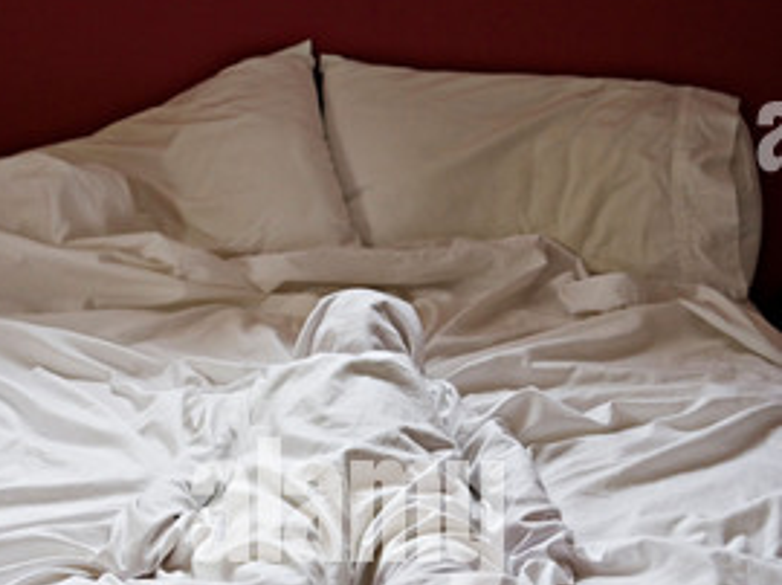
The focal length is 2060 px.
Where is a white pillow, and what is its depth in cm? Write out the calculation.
Position in the image: (548, 166)
Endpoints: (328, 125), (757, 201)
Span in the image = sqrt((757 - 328)^2 + (201 - 125)^2) = 436 px
Real span ≈ 66.0 cm
Distance from the camera = focal length * real span / span in the image = 2060 * 66.0 / 436 = 311.8 cm
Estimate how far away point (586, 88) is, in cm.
316.6
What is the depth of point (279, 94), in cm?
315.0
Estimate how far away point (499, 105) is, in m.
3.166
